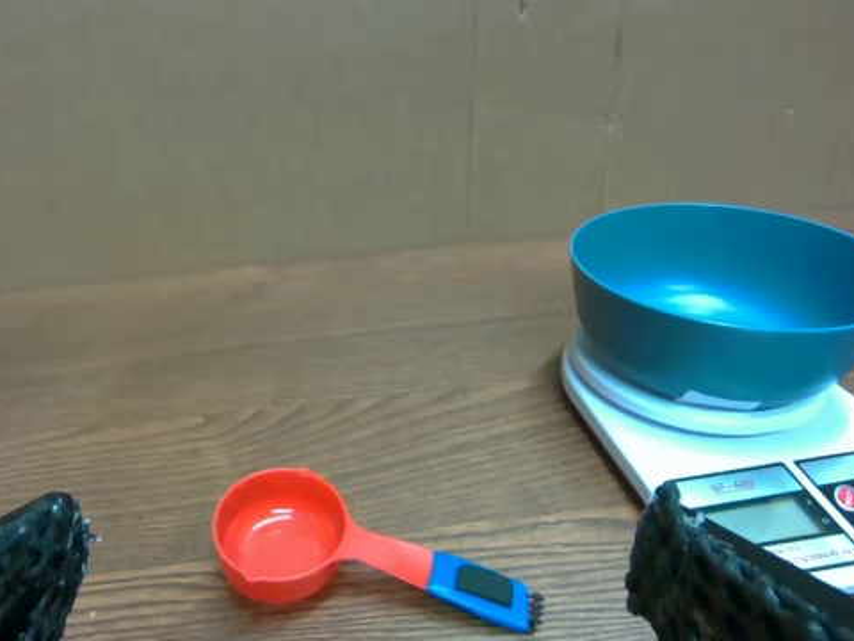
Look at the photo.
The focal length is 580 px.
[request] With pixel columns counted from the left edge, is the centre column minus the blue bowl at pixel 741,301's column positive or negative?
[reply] negative
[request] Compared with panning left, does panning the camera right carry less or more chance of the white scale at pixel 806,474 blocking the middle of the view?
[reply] more
